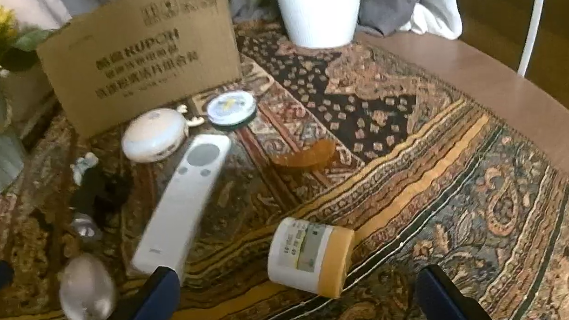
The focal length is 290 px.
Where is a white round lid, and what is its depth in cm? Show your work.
Pixel: (228, 109)
Opposite edges: (207, 115), (256, 101)
Size in pixels = √((256 − 207)² + (115 − 101)²) = 51 px
Actual size ≈ 5.0 cm
Depth = focal length × actual size ÷ size in pixels = 290 × 5.0 ÷ 51 = 28.4 cm
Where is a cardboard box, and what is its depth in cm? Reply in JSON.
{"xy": [161, 44], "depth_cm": 26.5}
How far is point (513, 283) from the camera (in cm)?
14.5
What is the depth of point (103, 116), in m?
0.290
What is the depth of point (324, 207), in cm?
20.4
